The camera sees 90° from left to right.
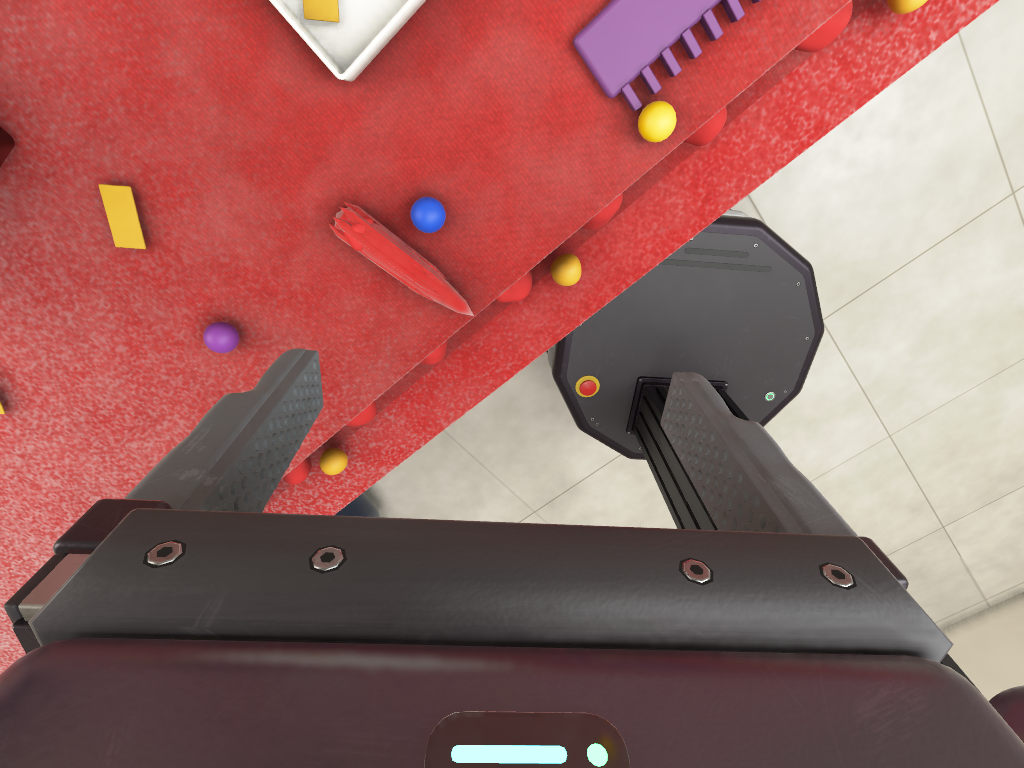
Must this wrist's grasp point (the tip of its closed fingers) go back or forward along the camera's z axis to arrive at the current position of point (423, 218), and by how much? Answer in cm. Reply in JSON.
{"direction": "forward", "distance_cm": 20.4}

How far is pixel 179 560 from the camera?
6.6 centimetres

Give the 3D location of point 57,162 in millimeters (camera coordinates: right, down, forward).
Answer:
(-324, -158, 364)

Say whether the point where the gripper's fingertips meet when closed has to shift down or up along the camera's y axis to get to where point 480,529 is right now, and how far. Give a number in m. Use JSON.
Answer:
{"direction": "down", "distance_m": 0.020}

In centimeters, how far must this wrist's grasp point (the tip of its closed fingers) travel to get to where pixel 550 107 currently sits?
27.9

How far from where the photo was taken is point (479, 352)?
0.511 m

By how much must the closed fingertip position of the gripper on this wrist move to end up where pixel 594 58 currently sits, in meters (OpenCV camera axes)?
(0.060, -0.218, 0.176)

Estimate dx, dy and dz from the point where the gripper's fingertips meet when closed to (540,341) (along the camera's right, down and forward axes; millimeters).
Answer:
(33, -44, 344)

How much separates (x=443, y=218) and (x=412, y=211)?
0.89 inches

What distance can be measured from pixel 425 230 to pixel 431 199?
0.022m

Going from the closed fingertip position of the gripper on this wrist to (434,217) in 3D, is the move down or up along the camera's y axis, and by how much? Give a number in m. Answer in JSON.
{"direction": "up", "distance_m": 0.122}

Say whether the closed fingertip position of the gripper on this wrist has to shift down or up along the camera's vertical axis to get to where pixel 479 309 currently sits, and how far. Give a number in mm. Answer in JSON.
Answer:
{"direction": "up", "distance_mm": 64}

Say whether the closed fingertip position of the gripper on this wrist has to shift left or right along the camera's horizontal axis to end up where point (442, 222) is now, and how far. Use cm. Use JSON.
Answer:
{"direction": "left", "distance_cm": 4.7}

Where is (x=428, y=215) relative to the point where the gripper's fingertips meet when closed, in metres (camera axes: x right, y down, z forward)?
(-0.056, -0.123, 0.203)

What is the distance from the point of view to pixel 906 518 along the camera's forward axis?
1557mm

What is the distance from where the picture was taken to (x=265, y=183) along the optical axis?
14.78 inches

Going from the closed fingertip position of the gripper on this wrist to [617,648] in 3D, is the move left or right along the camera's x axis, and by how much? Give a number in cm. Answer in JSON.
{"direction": "right", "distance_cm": 1.7}

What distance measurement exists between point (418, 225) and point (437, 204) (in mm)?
20

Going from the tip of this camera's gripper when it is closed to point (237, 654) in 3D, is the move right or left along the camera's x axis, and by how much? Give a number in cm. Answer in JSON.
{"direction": "left", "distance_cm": 2.5}

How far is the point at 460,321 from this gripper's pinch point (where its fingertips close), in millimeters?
276
